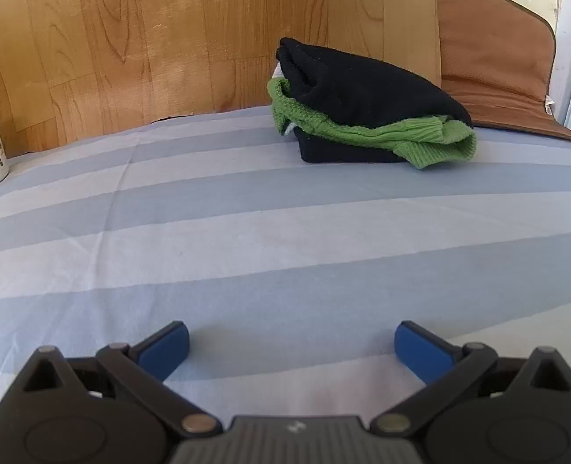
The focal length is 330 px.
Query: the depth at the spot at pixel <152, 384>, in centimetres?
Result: 7.1
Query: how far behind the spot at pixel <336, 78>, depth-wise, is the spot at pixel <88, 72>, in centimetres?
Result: 14.6
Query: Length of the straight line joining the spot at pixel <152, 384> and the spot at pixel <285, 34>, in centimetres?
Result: 49.4
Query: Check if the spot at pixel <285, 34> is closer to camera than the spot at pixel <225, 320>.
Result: No.
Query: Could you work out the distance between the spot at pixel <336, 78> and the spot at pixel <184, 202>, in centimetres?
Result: 16.6
